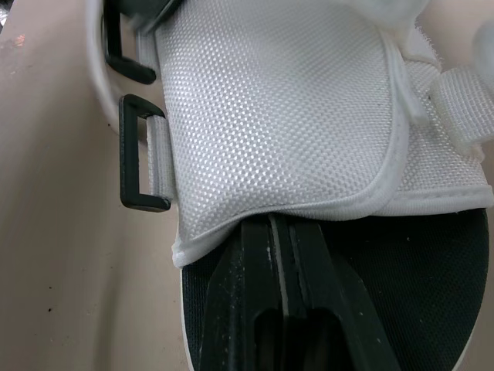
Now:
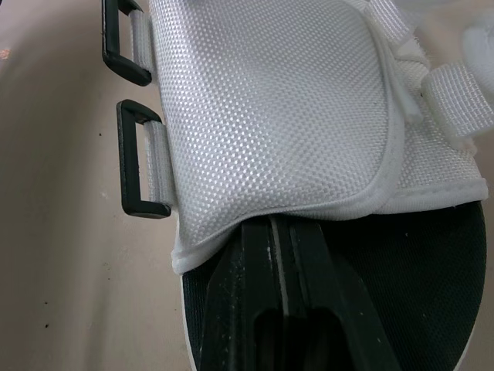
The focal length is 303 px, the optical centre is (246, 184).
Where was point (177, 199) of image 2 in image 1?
[176, 193]
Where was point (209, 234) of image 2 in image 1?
[207, 229]
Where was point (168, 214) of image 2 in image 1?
[167, 208]
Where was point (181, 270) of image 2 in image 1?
[181, 263]
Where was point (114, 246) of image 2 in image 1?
[119, 236]
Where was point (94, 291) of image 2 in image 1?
[97, 279]
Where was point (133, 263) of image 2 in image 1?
[136, 254]
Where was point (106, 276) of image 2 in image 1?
[110, 265]
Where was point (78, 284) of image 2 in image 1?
[82, 272]
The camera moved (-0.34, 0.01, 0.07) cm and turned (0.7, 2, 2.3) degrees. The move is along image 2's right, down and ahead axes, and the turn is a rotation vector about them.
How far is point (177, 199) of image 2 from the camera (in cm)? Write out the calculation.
In image 1: (176, 193)
Lens distortion: small
With the camera's turn undone = (176, 193) rotated by (-0.7, -2, -2.3) degrees = (165, 200)
Parallax in x = 165 - 177 = -12 px
Pixels from centre = 165 - 246 = -81 px
Depth = (focal length * move right - pixels from centre * move ahead) / parallax = (303 * (-0.34) - (-81) * 0.07) / (-12) = (-103.02 - (-5.67)) / (-12) = -97.35 / (-12) = 8.1 cm
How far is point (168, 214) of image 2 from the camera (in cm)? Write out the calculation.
In image 1: (167, 208)
Lens distortion: small
With the camera's turn undone = (167, 208) rotated by (-0.7, -2, -2.3) degrees = (157, 215)
Parallax in x = 157 - 168 = -11 px
Pixels from centre = 157 - 246 = -89 px
Depth = (focal length * move right - pixels from centre * move ahead) / parallax = (303 * (-0.34) - (-89) * 0.07) / (-11) = (-103.02 - (-6.23)) / (-11) = -96.79 / (-11) = 8.8 cm
